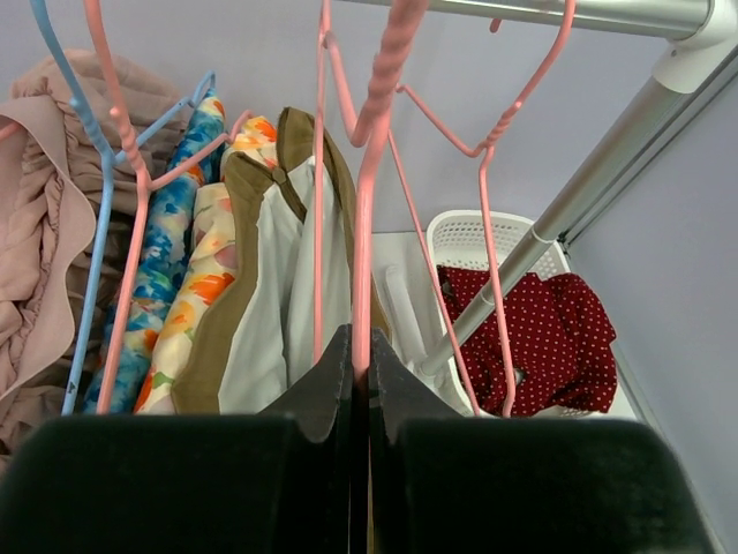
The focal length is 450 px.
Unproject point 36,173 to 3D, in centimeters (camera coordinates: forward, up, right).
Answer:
(25.9, 6.3, -19.5)

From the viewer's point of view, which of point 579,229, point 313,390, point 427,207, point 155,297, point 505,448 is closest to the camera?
point 505,448

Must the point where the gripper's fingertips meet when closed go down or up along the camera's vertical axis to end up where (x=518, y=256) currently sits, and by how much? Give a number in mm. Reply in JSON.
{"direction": "up", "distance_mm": 40}

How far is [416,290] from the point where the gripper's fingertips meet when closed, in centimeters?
59.5

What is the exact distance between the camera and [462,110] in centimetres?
58.8

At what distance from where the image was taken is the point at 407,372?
0.104m

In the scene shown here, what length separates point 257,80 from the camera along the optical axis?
48.4 cm

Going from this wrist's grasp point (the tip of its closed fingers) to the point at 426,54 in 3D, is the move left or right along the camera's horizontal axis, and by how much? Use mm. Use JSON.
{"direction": "right", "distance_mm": 65}

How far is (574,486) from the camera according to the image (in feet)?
0.102

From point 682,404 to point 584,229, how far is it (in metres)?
0.355

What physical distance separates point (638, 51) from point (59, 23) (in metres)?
0.648

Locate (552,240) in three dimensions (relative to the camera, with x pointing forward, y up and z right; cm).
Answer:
(35.6, 3.2, 14.5)

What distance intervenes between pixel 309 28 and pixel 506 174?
0.404 meters

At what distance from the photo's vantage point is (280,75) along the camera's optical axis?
48.7 centimetres

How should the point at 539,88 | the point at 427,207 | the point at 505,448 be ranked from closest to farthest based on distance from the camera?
the point at 505,448
the point at 539,88
the point at 427,207

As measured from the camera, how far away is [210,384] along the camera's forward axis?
268mm

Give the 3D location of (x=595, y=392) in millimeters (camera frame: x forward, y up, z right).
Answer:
(610, -153, 307)

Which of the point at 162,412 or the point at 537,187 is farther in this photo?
the point at 537,187

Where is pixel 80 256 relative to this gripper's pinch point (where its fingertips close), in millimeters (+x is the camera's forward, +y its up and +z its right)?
(112, 34, -169)

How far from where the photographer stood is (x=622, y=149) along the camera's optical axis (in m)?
0.278

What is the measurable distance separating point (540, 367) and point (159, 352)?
49.3 centimetres

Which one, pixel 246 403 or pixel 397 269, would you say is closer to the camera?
pixel 246 403

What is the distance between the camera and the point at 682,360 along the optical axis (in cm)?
71.8

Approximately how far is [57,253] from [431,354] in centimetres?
43.3

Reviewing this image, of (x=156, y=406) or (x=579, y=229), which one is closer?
(x=156, y=406)

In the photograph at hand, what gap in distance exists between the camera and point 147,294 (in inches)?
11.80

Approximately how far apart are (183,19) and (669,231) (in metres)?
0.745
